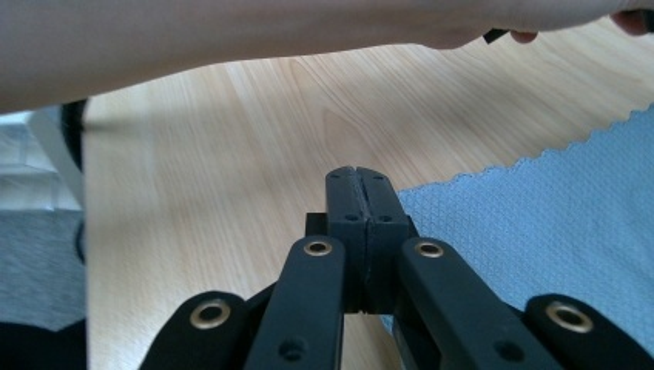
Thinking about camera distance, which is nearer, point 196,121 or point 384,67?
point 196,121

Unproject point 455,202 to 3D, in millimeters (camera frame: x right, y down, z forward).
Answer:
(65, 9, 168)

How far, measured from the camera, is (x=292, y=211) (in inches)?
6.49

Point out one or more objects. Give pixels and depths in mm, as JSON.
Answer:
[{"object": "cloth", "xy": [540, 224], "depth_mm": 163}]

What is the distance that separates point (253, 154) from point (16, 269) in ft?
2.535

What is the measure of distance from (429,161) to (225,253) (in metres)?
0.118

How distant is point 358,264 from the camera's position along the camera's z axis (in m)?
0.080

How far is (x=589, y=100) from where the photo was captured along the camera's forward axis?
0.226 m

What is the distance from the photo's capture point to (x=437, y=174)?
0.599 feet

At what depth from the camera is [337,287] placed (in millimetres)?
60

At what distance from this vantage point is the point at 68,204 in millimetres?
711

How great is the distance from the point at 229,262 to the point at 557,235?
0.155 meters

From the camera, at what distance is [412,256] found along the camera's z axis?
0.069m

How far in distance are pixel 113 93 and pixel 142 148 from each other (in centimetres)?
5.7

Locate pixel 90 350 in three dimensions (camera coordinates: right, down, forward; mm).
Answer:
(-89, 63, 125)

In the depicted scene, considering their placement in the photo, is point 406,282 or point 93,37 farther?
point 93,37

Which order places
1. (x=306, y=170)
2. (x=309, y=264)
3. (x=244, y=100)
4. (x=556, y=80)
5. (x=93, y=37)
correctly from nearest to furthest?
(x=309, y=264) < (x=93, y=37) < (x=306, y=170) < (x=244, y=100) < (x=556, y=80)

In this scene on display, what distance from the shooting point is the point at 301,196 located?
0.170 meters
